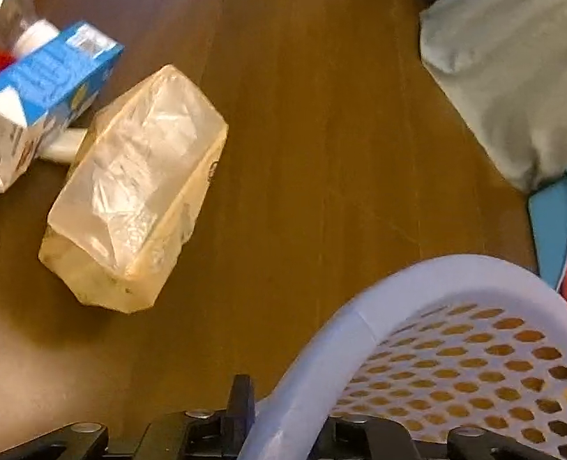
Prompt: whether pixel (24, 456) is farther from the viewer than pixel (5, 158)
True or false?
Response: False

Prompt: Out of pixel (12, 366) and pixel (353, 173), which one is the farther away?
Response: Pixel (353, 173).

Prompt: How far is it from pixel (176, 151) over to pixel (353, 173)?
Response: About 0.309 m.

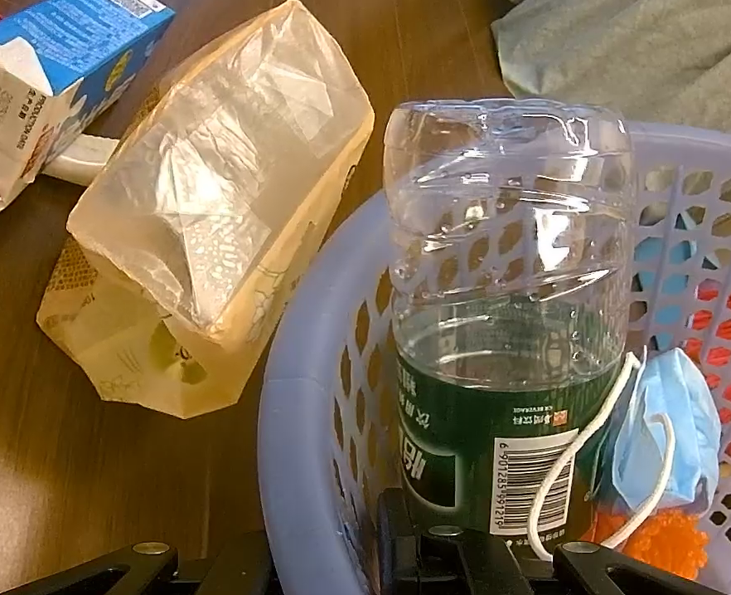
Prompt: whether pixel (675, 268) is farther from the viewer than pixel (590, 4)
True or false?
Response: False

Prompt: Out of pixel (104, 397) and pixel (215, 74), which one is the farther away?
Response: Pixel (104, 397).

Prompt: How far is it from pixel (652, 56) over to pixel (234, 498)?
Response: About 0.672 m.

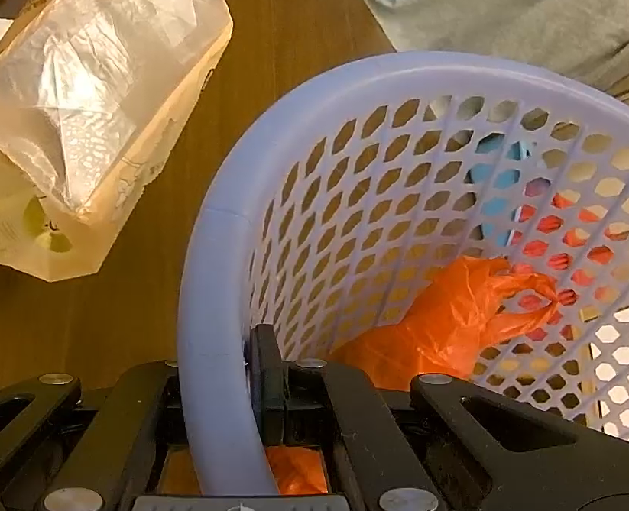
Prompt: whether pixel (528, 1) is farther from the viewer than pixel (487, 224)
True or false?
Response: True

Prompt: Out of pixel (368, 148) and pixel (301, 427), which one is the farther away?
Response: Pixel (368, 148).

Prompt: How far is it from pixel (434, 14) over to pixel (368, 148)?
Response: About 0.640 m.

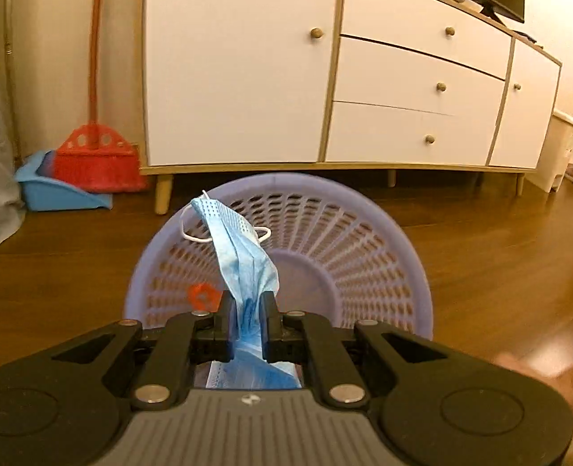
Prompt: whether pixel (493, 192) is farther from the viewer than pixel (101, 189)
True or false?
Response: True

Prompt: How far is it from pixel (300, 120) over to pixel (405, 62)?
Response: About 0.284 m.

